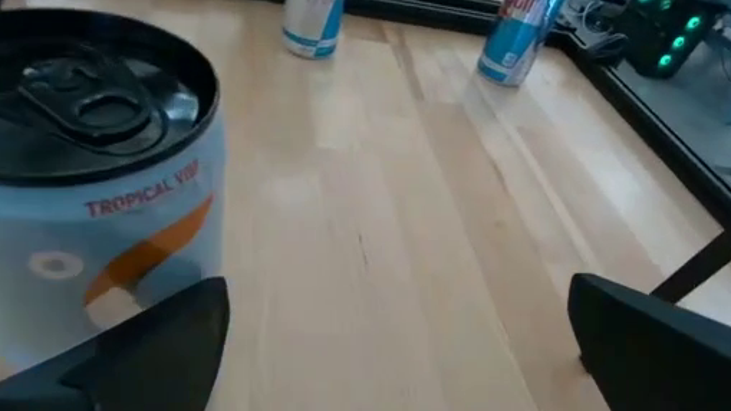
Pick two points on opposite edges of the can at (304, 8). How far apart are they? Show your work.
Actual span ≈ 5.1 cm
Endpoints: (284, 6), (343, 13)
Apparent span = √((343 - 284)² + (13 - 6)²) = 59 px
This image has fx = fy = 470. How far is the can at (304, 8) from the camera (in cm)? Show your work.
Distance = focal length · actual span / apparent span = 470 · 5.1 / 59 = 40.6 cm
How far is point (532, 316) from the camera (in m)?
0.271
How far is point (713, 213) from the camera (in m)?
0.391
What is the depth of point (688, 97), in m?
2.881
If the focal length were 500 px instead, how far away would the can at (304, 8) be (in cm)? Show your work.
Distance = focal length · actual span / apparent span = 500 · 5.1 / 59 = 43.2 cm
